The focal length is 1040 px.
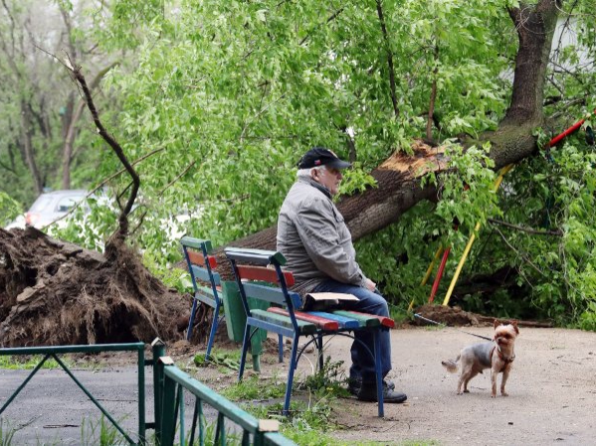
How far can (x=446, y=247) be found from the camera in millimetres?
11330

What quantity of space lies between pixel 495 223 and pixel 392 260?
125 cm

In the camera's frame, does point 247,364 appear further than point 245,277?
Yes

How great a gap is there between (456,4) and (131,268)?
3956 millimetres

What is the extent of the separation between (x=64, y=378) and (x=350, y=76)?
4.82 meters

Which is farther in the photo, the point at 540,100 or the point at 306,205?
the point at 540,100

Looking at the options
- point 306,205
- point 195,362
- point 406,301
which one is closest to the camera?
point 306,205

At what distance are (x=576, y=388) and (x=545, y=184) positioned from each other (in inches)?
190

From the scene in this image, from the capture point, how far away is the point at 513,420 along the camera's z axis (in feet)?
20.0

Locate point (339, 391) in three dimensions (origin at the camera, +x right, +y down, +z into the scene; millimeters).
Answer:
(271, 1098, 6778)

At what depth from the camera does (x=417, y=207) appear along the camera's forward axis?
11471 millimetres

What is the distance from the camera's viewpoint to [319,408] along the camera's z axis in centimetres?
604

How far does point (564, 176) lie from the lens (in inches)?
458

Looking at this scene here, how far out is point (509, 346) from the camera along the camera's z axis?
6721 mm

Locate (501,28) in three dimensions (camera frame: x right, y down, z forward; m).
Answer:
(2.44, -2.33, 12.50)

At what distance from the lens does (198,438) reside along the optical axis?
3.83 meters

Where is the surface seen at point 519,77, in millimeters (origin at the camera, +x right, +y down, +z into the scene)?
(2568, -1681, 12082)

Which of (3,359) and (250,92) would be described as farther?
(250,92)

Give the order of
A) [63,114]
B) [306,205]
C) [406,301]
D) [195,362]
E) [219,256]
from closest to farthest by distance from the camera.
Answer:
[306,205] < [195,362] < [219,256] < [406,301] < [63,114]

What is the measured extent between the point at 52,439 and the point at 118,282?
3683 mm

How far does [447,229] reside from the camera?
1124 cm

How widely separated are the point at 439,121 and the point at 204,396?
8.51m

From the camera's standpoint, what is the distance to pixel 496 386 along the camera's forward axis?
6881 mm
